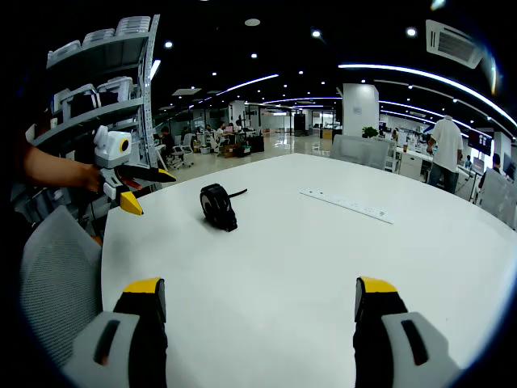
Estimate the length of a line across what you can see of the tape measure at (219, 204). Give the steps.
Actual size ≈ 8.6 cm
Edges: (214, 226), (223, 188)
Size in the image = √((223 − 214)² + (226 − 188)²) = 39 px
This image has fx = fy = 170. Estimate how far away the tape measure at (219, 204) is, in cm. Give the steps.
Depth = focal length × actual size ÷ size in the image = 170 × 8.6 ÷ 39 = 37.5 cm
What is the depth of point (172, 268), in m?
0.250
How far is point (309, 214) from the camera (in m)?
0.405
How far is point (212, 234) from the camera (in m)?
0.343
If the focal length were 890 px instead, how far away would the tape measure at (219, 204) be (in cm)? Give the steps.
Depth = focal length × actual size ÷ size in the image = 890 × 8.6 ÷ 39 = 196.3 cm
